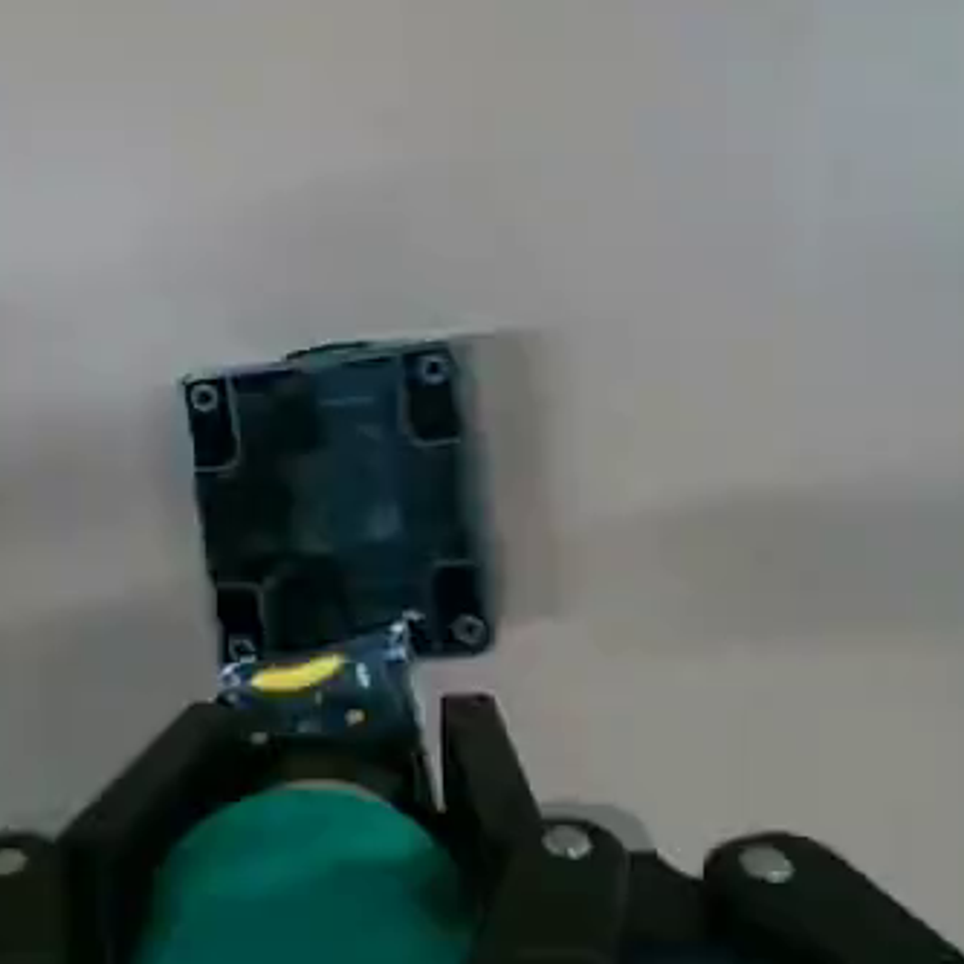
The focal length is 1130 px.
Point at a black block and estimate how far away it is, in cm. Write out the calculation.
Position in the image: (337, 487)
Opposite edges: (200, 521), (482, 490)
Size in pixels = sqrt((482 - 200)**2 + (521 - 490)**2) = 284 px
True size ~ 7.0 cm
Distance = focal length * true size / size in pixels = 1130 * 7.0 / 284 = 27.9 cm
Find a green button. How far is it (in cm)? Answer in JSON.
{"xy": [314, 893], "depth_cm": 11.6}
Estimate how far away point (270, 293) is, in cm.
30.9
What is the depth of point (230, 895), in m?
0.12
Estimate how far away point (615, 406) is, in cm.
29.5
